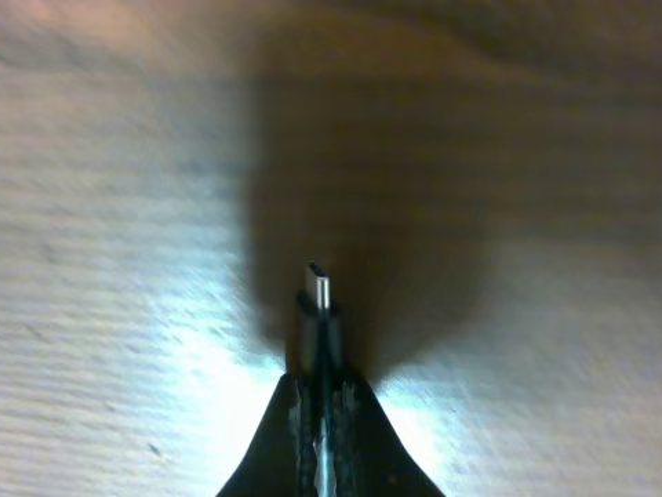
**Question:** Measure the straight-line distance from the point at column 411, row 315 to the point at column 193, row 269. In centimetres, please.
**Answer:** 4.4 centimeters.

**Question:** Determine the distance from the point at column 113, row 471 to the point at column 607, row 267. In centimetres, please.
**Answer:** 12.1 centimeters.

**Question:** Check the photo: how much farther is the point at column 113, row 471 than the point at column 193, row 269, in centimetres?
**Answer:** 2.3 centimeters.

